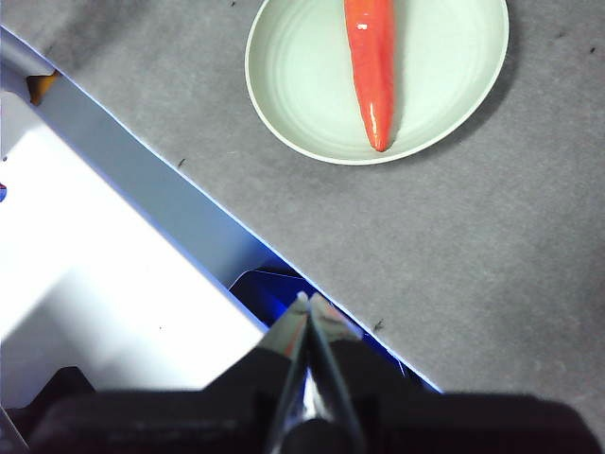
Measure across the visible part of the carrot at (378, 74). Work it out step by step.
Actual size ~ 3.0 cm
Edges: (353, 76), (392, 73)
Apparent size = sqrt((392 - 353)**2 + (76 - 73)**2) = 39 px
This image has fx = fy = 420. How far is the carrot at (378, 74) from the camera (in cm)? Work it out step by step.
Depth = focal length * actual size / apparent size = 420 * 3.0 / 39 = 32.3 cm
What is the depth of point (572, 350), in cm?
26.7
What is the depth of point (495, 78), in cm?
29.5
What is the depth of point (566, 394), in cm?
26.3
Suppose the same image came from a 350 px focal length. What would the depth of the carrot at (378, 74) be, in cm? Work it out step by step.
Depth = focal length * actual size / apparent size = 350 * 3.0 / 39 = 26.9 cm
